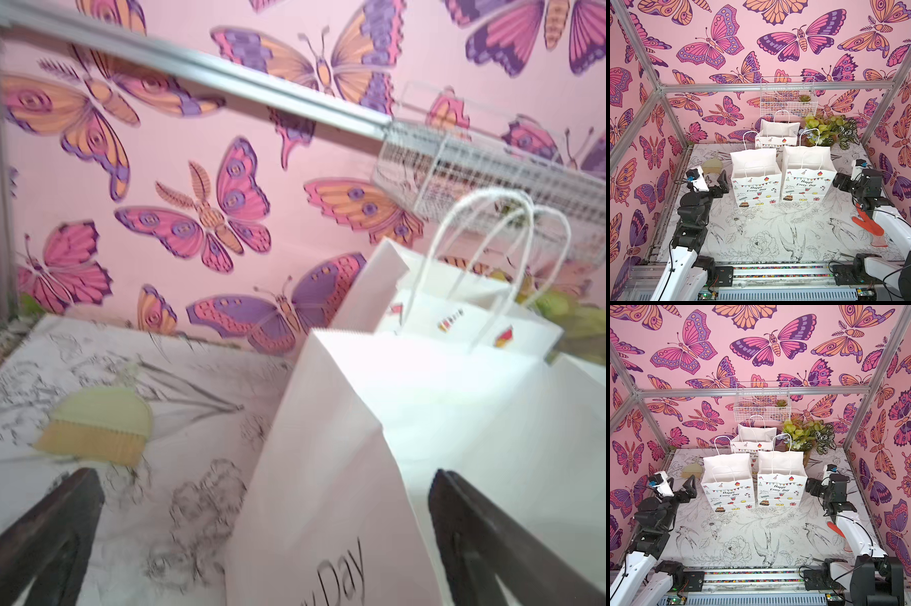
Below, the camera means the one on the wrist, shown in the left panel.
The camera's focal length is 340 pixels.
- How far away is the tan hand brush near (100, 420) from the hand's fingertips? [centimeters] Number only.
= 40.7
